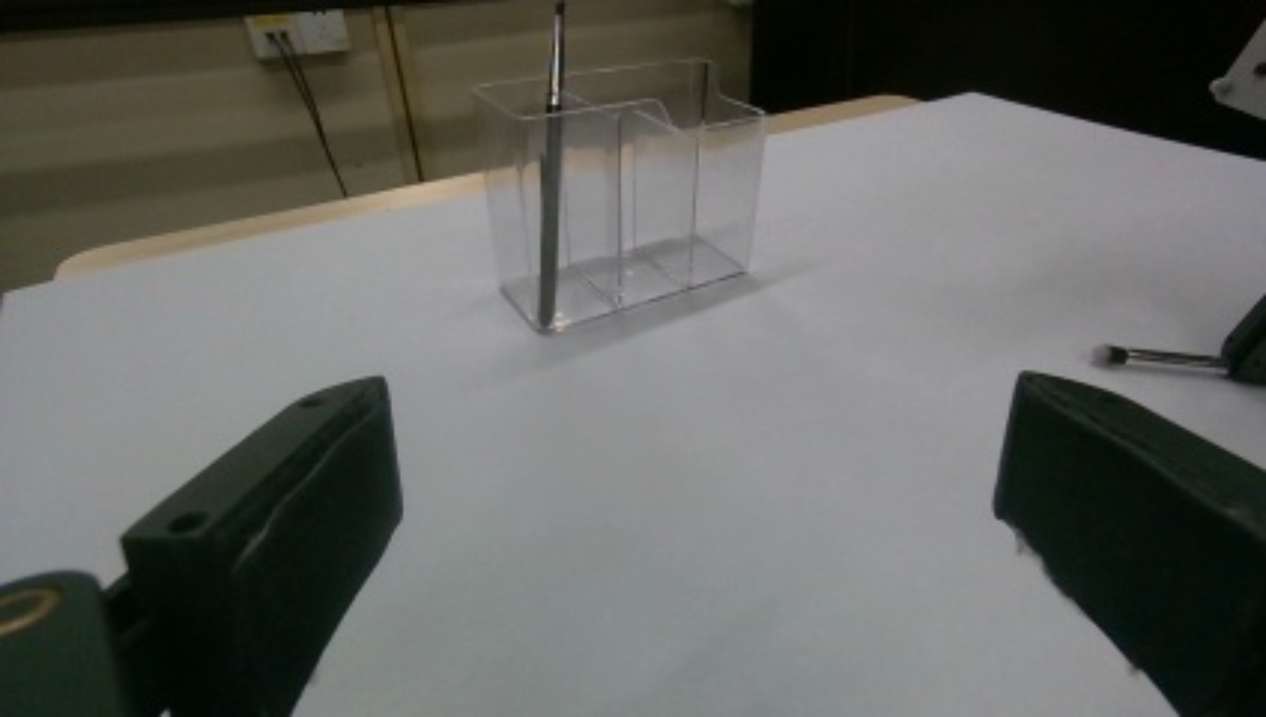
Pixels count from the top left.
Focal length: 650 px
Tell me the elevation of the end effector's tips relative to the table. The fingertips are 100 mm off the table.
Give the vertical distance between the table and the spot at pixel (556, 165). The spot at pixel (556, 165) is 81 mm above the table.
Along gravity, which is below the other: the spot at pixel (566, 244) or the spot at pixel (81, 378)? Of the spot at pixel (566, 244) and the spot at pixel (81, 378), the spot at pixel (81, 378) is lower.
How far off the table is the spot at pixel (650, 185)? Relative to the table, the height of the spot at pixel (650, 185) is 65 mm.
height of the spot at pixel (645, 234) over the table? Relative to the table, the height of the spot at pixel (645, 234) is 41 mm.
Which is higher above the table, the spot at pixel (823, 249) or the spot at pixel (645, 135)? Of the spot at pixel (823, 249) and the spot at pixel (645, 135), the spot at pixel (645, 135) is higher.
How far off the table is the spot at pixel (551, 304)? The spot at pixel (551, 304) is 16 mm above the table.
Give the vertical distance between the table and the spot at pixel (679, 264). Relative to the table, the height of the spot at pixel (679, 264) is 20 mm.
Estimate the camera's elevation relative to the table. The lens's height over the table is 173 mm.
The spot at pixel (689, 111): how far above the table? Measured up from the table, the spot at pixel (689, 111) is at 79 mm.
